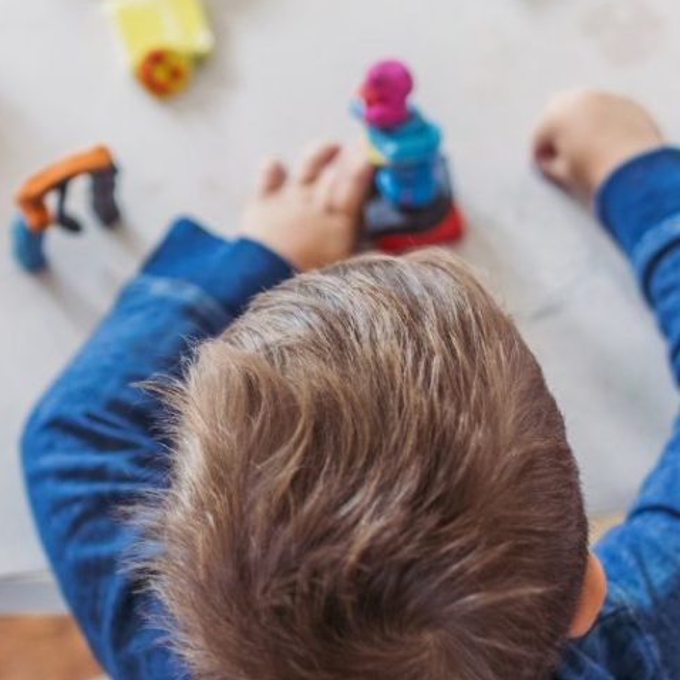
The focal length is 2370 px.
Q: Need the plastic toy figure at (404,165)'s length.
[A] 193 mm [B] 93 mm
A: B
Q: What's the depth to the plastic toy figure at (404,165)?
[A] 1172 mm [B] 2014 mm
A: A
